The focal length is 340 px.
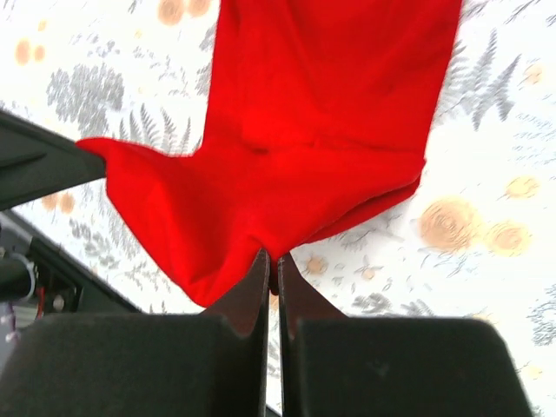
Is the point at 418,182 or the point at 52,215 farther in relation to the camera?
the point at 52,215

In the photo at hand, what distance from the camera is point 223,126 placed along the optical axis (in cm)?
33.8

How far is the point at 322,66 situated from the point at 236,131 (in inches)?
3.91

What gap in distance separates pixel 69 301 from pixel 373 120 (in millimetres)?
446

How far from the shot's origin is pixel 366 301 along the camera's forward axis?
297mm

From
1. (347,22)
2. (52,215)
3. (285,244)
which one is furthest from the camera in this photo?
(52,215)

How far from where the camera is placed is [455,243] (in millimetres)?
267

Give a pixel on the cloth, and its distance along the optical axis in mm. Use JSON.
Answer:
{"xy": [304, 148], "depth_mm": 302}

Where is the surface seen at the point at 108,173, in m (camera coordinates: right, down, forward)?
(-0.107, -0.025, 0.213)

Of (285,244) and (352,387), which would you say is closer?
(352,387)

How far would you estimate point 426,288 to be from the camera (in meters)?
0.276

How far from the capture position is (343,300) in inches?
12.00

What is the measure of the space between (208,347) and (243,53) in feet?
1.114

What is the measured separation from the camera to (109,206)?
0.426 m

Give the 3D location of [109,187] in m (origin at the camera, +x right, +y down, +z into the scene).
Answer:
(-0.105, -0.016, 0.212)

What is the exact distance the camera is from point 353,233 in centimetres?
30.0

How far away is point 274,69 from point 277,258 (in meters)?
0.240

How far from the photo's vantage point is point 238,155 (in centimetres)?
32.4
